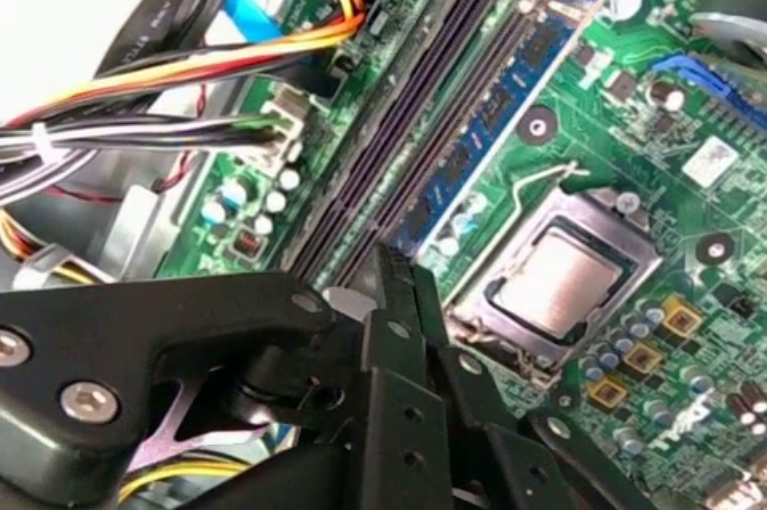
Determine the physical width of the square metal CPU socket located at <547, 286>. Give it in m.
Roughly 0.060 m
